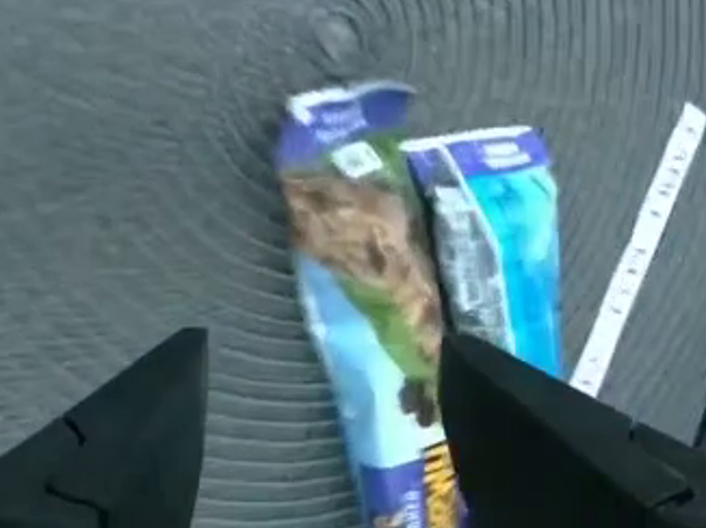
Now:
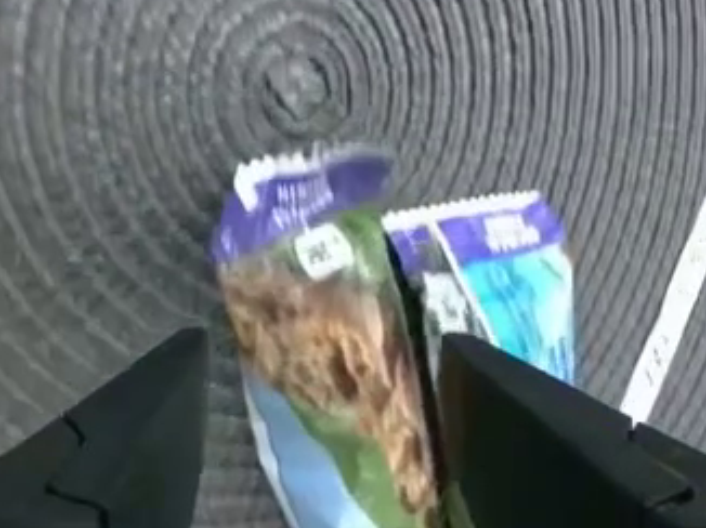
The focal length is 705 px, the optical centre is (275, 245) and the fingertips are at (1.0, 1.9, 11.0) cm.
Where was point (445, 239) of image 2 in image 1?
[452, 159]
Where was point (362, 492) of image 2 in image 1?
[390, 344]
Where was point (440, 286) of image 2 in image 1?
[449, 196]
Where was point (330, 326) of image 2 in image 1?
[365, 215]
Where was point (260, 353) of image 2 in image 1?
[311, 235]
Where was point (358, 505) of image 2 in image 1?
[387, 354]
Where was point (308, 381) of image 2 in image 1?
[348, 257]
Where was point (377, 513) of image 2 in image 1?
[402, 361]
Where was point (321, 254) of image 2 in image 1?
[357, 161]
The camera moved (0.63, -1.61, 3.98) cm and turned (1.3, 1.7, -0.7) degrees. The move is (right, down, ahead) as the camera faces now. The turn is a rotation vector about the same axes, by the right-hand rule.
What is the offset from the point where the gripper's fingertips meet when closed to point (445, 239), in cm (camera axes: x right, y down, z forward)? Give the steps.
In image 1: (452, 159)
Lens distortion: small
Without the rotation = (452, 159) rotated by (-1.3, -1.7, 0.7) degrees = (430, 178)
Disparity in y = 178 - 239 = -61 px
Pixels from centre = 178 - 245 = -67 px
Depth = (focal length * move down - pixels from centre * move ahead) / disparity = (705 * (-1.61) - (-67) * 3.98) / (-61) = (-1135.05 - (-266.66)) / (-61) = -868.39 / (-61) = 14.2 cm
Right of the camera = (x - centre x) * depth / focal length = (445 - 275) * 14.2 / 705 = 3.4 cm
Down from the camera = (y - centre y) * depth / focal length = (239 - 245) * 14.2 / 705 = -0.1 cm
Offset = (right, down, depth) - fingertips = (3.4, -0.1, 14.2) - (1.0, 1.9, 11.0) = (2.4, -2.0, 3.2) cm
Would the fingertips close on that exact spot? no
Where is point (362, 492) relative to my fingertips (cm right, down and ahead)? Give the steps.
In image 1: (390, 344)
Lens distortion: small
Without the rotation = (390, 344) rotated by (-1.3, -1.7, 0.7) degrees = (368, 361)
Disparity in y = 361 - 492 = -131 px
Pixels from centre = 361 - 245 = 116 px
Depth = (focal length * move down - pixels from centre * move ahead) / disparity = (705 * (-1.61) - 116 * 3.98) / (-131) = (-1135.05 - 461.68) / (-131) = -1596.73 / (-131) = 12.2 cm
Right of the camera = (x - centre x) * depth / focal length = (362 - 275) * 12.2 / 705 = 1.5 cm
Down from the camera = (y - centre y) * depth / focal length = (492 - 245) * 12.2 / 705 = 4.3 cm
Offset = (right, down, depth) - fingertips = (1.5, 4.3, 12.2) - (1.0, 1.9, 11.0) = (0.5, 2.4, 1.2) cm
Would the fingertips close on that exact spot? no
